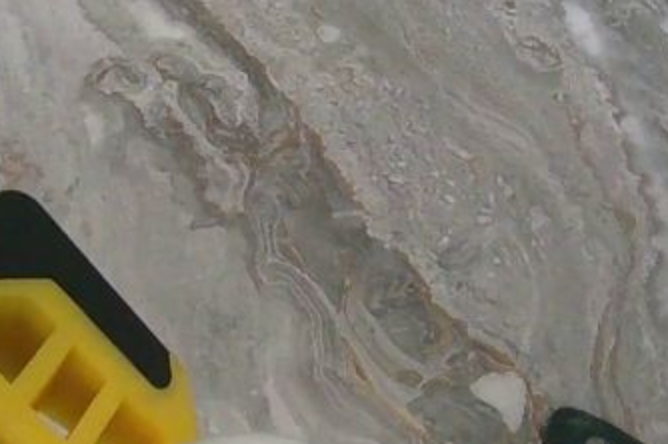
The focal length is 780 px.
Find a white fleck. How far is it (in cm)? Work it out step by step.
Pixel: (501, 391)
Opposite edges: (485, 374), (522, 411)
Size in pixels = √((522 - 485)² + (411 - 374)²) = 52 px
Real size ≈ 1.8 cm
Depth = focal length · real size / size in pixels = 780 · 1.8 / 52 = 27.0 cm
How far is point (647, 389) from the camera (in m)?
0.277
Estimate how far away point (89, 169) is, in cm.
33.5
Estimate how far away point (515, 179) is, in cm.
31.9
